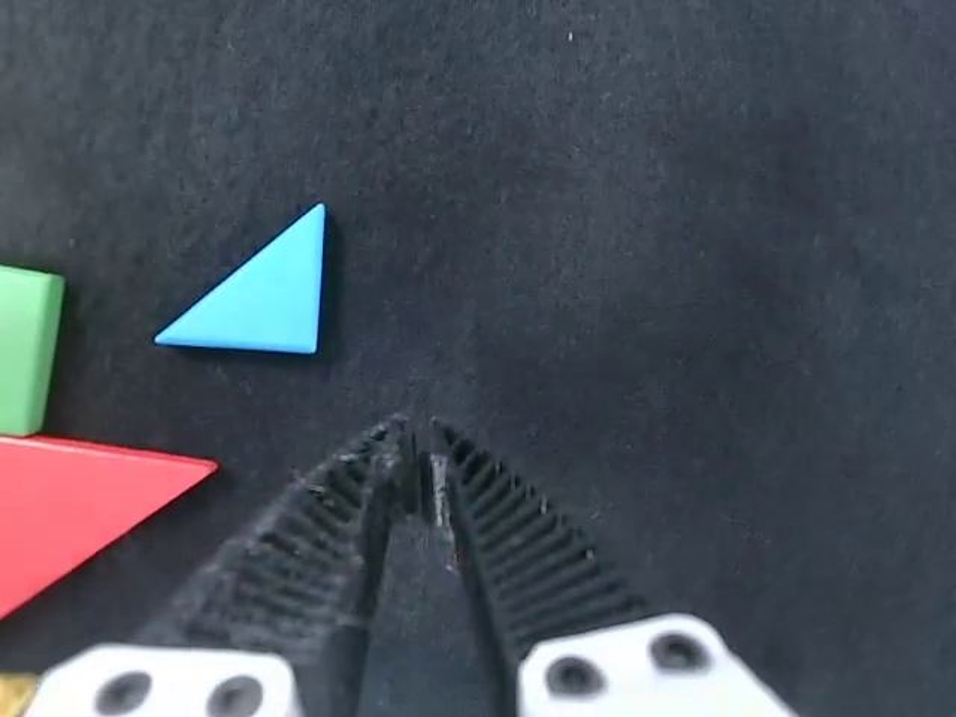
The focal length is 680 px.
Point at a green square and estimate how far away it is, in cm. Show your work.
Position in the image: (32, 295)
Opposite edges: (32, 272), (32, 433)
Size in the image = 433 − 272 = 161 px
True size ≈ 3.5 cm
Depth = focal length × true size / size in the image = 680 × 3.5 / 161 = 14.8 cm
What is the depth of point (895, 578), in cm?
18.8
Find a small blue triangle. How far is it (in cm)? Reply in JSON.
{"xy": [263, 306], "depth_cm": 15.0}
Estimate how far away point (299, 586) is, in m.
0.089
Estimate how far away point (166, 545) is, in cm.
15.5
